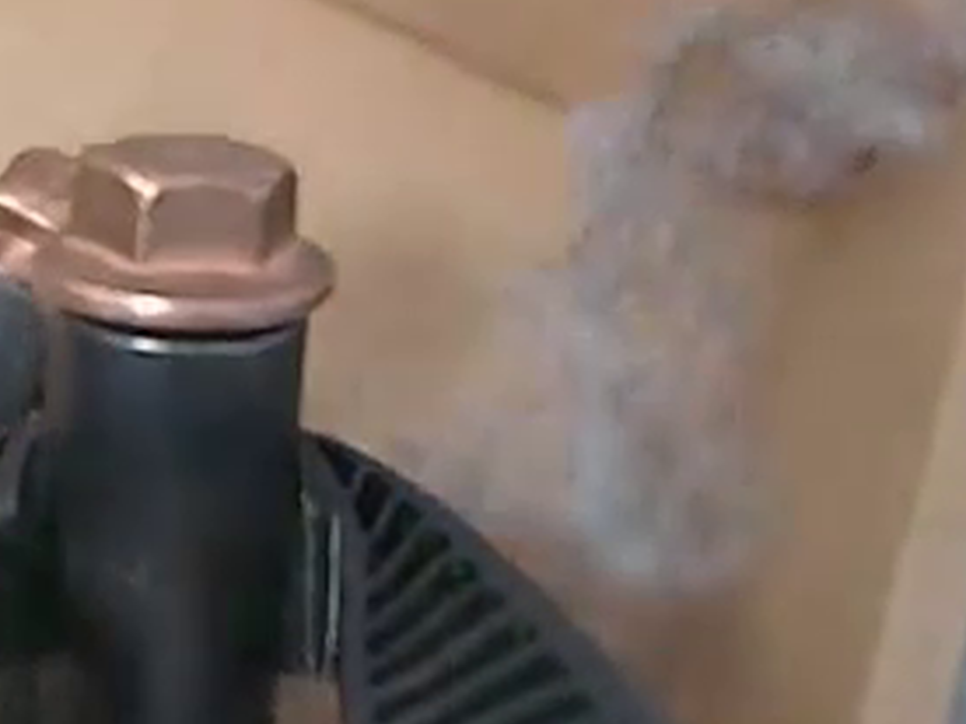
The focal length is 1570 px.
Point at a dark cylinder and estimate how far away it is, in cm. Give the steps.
Location: (169, 438)
Opposite edges: (60, 554), (290, 560)
Span in pixels = sqrt((290 - 60)**2 + (560 - 554)**2) = 230 px
Actual span ~ 1.6 cm
Depth = focal length * actual span / span in pixels = 1570 * 1.6 / 230 = 10.9 cm
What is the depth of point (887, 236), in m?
0.153
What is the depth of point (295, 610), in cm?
11.3
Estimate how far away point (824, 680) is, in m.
0.123
